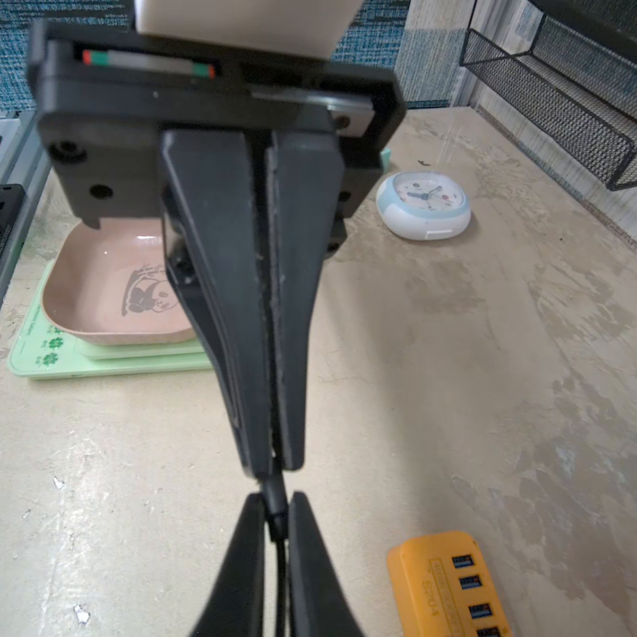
Which of the small teal clock and the orange power strip is at the front, depth-wise? Reply in plain English.
Answer:
The orange power strip.
How wide does the hand have to open to take the small teal clock? Reply in plain English.
Answer:
Around 4.1 inches, I'd say.
If you measured straight from the small teal clock seen at [420, 200] to the orange power strip seen at [445, 593] with a ruler, what would you get? Reply in plain English.
Answer:
Close to 14.2 inches.
